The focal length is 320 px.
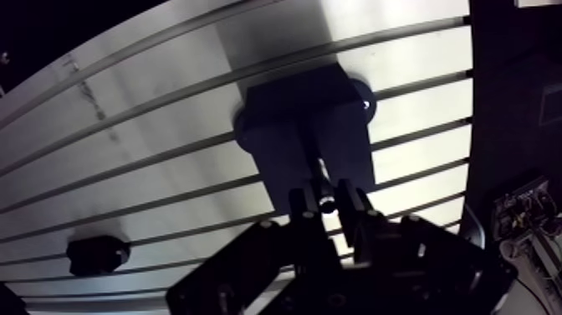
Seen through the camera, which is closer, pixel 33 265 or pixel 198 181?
pixel 198 181

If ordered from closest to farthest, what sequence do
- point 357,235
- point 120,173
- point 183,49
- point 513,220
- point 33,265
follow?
point 357,235 → point 183,49 → point 120,173 → point 33,265 → point 513,220

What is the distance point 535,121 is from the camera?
1.363 metres

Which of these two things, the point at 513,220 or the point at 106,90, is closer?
the point at 106,90

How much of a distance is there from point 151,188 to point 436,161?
28.7 cm

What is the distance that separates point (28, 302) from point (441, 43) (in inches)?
31.20

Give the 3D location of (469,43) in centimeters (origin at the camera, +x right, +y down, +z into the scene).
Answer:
(17.3, -10.1, 22.4)

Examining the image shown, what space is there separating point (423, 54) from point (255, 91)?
0.465 ft

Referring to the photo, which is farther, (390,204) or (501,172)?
(501,172)

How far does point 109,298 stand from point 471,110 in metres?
0.555

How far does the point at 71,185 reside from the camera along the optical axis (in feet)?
1.008

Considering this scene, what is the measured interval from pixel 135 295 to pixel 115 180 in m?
0.229

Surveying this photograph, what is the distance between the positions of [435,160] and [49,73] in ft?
1.234

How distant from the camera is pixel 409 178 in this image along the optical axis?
1.016ft

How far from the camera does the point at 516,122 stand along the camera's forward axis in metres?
1.366

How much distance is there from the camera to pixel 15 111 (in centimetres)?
25.1

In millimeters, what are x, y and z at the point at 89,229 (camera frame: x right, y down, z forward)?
(-221, 85, 343)

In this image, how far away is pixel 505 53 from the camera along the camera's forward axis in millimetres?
1148

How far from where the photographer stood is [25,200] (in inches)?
12.67

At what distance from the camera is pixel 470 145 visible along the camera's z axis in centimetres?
28.4

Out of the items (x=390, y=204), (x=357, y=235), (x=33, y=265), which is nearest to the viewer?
(x=357, y=235)

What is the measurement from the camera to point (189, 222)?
333 millimetres

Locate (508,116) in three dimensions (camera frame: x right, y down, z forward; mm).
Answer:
(1269, -233, 1345)
